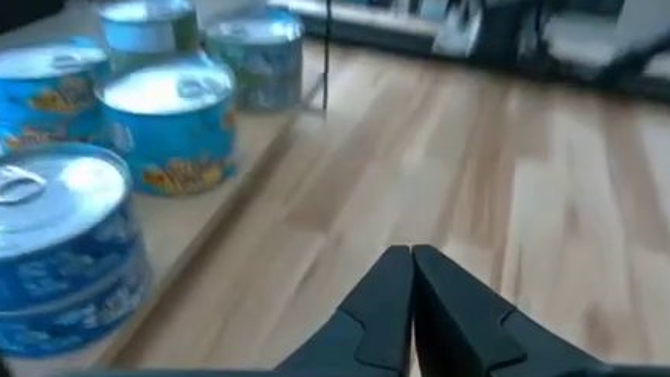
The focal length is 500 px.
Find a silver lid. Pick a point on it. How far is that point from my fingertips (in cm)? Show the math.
Where the fingertips would meet: at (416, 271), depth ≈ 11.0 cm
Silver lid: at (174, 87), depth ≈ 32.3 cm
Forward = object depth - fingertip depth = 32.3 - 11.0 = 21.3 cm
Right of the fingertips ≈ -13.6 cm
Down from the fingertips ≈ -8.1 cm
Total distance = √(forward² + right² + down²) = √(21.3² + (-13.6)² + (-8.1)²) = 26.5 cm
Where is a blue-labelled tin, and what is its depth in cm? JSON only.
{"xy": [30, 230], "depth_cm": 20.6}
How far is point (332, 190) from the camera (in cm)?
42.9
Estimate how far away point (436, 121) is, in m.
0.543
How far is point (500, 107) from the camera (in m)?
0.581
